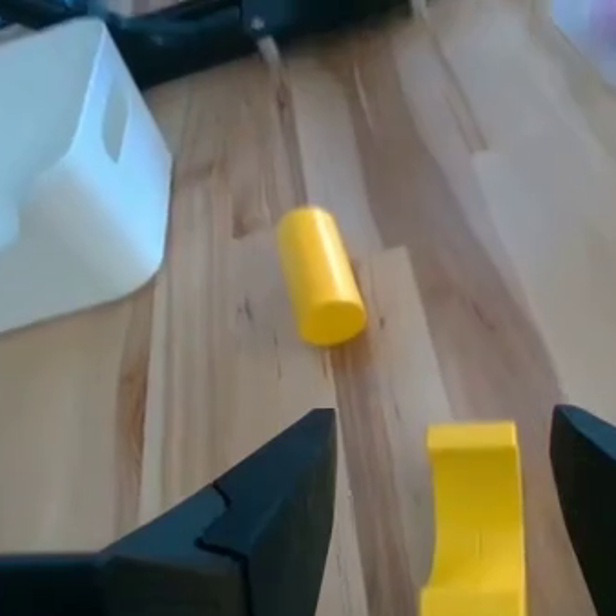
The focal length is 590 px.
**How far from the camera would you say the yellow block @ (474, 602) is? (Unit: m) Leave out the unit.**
0.168

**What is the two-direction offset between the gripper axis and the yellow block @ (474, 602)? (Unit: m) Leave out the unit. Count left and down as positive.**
(-0.012, 0.076)

